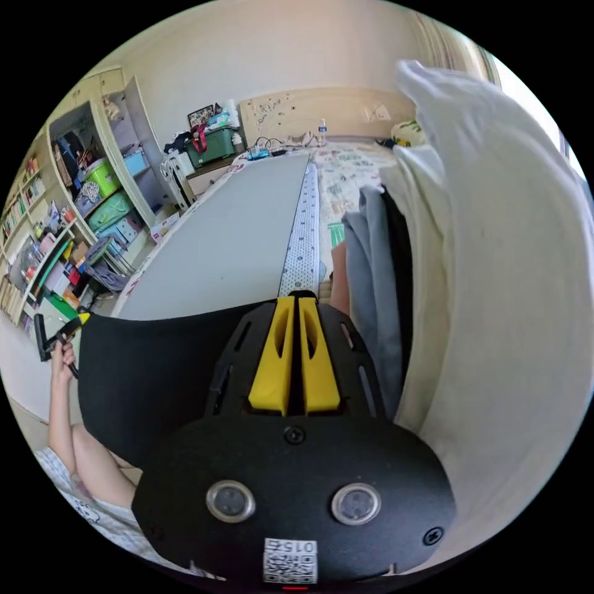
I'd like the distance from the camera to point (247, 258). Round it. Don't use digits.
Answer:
sixteen inches
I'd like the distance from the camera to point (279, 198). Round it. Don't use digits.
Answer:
twenty-four inches
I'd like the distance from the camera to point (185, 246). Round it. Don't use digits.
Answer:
twenty inches
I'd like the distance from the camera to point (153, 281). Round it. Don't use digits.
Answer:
seventeen inches
